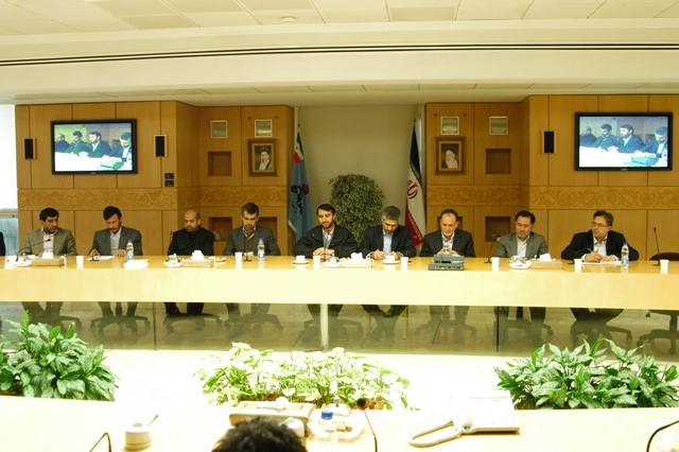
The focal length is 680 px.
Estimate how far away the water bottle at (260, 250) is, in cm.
635.8
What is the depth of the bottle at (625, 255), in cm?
593.0
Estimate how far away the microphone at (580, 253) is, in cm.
612.0
